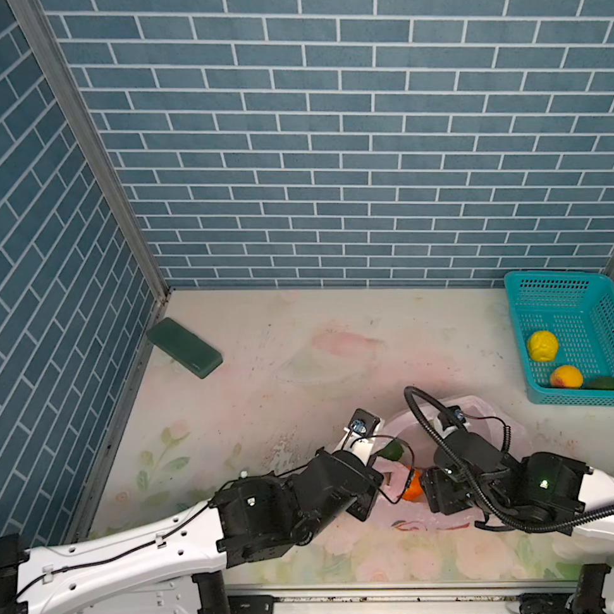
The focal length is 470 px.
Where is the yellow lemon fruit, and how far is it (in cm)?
(543, 344), 105.5 cm
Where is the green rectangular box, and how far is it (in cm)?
(198, 356), 110.1 cm
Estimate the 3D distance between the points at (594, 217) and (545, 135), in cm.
27.7
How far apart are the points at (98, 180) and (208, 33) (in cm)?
40.1
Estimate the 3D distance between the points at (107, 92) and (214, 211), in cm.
30.4
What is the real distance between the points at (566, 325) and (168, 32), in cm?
104.9
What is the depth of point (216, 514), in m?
0.500
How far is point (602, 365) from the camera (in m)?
1.083
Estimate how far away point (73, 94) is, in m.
0.868
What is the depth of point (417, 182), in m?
1.035
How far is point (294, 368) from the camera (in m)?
1.086
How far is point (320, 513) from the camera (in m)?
0.531
